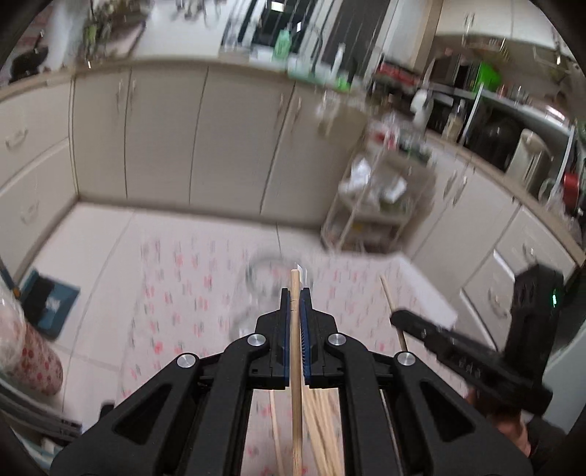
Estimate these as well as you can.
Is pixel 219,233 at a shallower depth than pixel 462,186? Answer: no
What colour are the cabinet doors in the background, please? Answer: The cabinet doors are a pale off-white or light grey.
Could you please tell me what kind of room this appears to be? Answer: It appears to be a kitchen with cabinets and a countertop.
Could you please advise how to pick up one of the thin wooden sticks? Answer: Grip it gently around the middle.
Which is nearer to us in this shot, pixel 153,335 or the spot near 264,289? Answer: pixel 153,335
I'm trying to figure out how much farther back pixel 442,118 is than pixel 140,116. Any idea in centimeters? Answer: Close to 29.7 cm.
